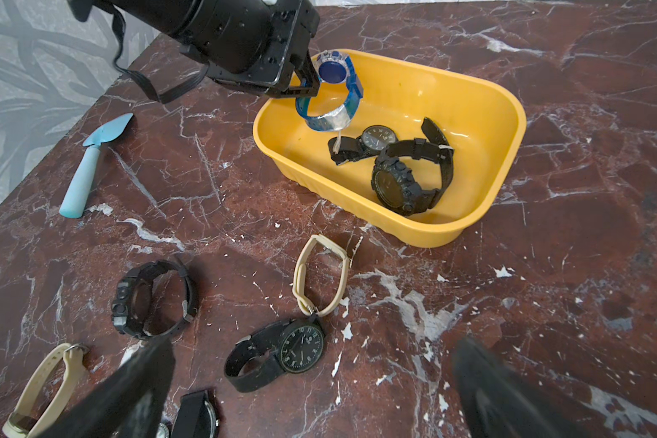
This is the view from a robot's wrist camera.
1. If the black-strapped watch near (133, 298) and the black watch near (293, 338) swapped places, would the black-strapped watch near (133, 298) end up farther left in the picture?
No.
2. An arrow drawn on the photo from the black watch near (293, 338) to the black-strapped watch near (133, 298) points which way horizontally, right or left?
Left.
